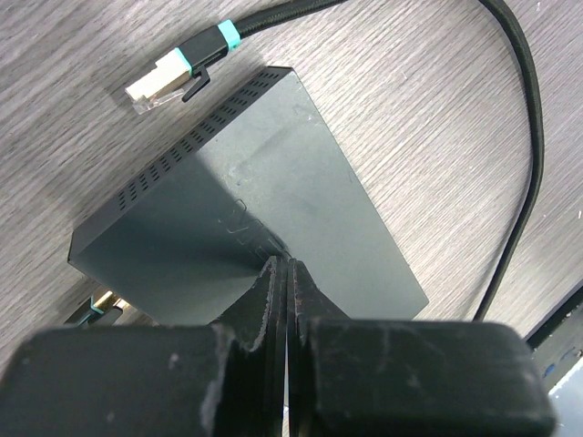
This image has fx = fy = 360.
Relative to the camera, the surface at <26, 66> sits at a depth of 110 mm.
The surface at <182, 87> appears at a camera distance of 130 mm.
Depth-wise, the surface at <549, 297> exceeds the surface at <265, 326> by 267 mm.
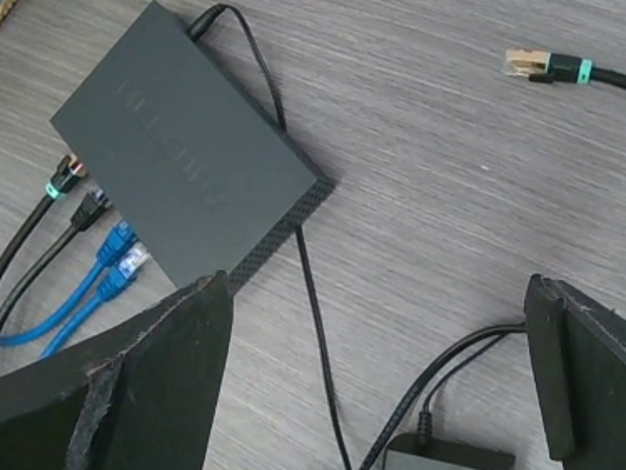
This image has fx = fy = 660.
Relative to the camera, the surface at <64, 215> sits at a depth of 437 mm.
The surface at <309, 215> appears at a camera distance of 365 mm.
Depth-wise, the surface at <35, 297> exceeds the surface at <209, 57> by 61 mm.
